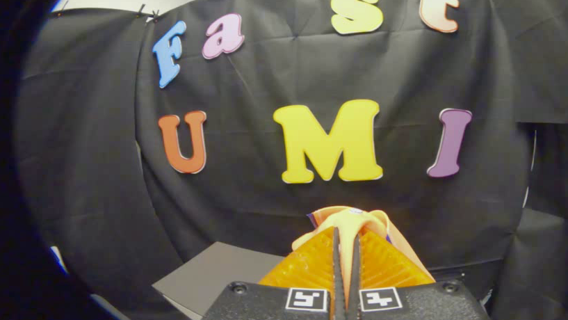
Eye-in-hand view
The z-distance from the camera to the flat grey panel located at (214, 282) is 43.2 centimeters.
Of the point at (246, 255) and the point at (250, 101), the one farther from the camera is the point at (250, 101).
By my estimate, the point at (290, 88) is 72.6 centimeters from the camera.
Looking through the camera, the point at (479, 114) is about 54.0 centimeters away.
The point at (183, 24) sits 83.3 centimeters from the camera.
The point at (510, 264) lies at roughly 44.1 centimeters from the camera.
